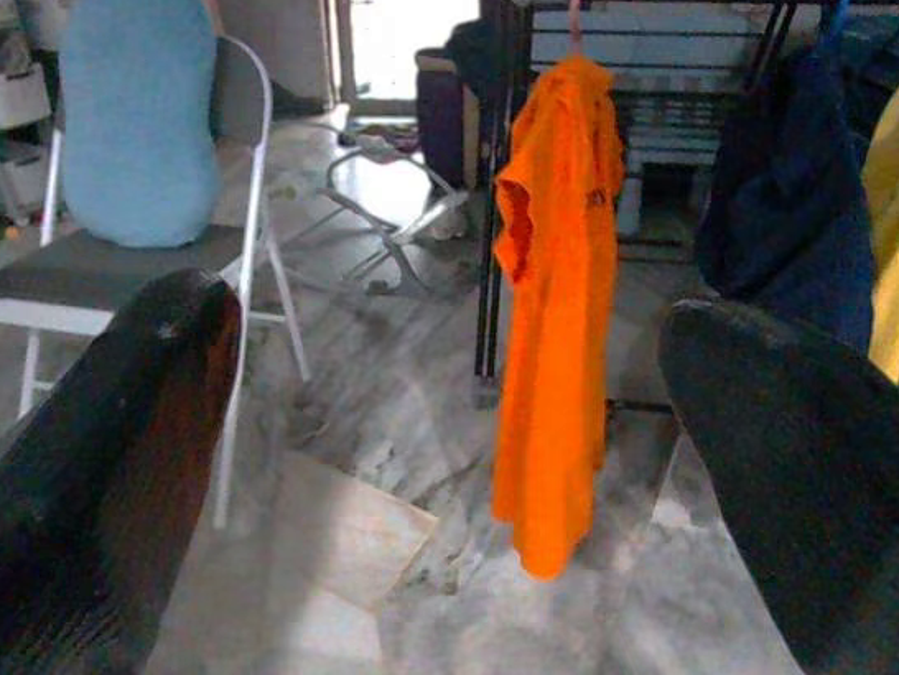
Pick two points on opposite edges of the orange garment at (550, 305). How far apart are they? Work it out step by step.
Real span ≈ 62.1 cm
Edges: (532, 574), (568, 58)
Apparent span = √((568 − 532)² + (574 − 58)²) = 517 px
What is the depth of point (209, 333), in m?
0.084
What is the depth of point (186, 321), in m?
0.079
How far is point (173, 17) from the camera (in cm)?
103.9
